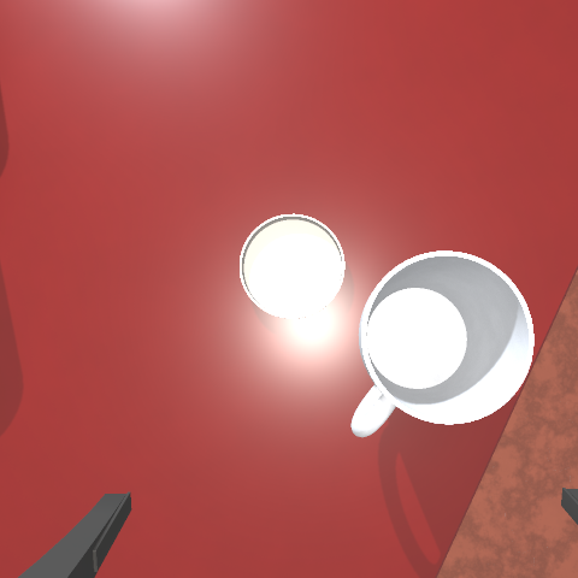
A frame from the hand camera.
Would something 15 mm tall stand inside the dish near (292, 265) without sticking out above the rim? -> no
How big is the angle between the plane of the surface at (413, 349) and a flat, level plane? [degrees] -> 0
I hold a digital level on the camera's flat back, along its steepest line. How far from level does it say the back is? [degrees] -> 7
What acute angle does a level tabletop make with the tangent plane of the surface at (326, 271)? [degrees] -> 0
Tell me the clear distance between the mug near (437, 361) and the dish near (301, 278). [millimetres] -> 24
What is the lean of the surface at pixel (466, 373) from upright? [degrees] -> 8
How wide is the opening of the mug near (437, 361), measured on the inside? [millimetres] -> 86
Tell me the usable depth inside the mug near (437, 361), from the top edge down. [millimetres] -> 89
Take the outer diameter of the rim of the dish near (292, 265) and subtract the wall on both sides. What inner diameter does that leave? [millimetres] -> 70
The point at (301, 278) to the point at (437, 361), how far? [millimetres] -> 110
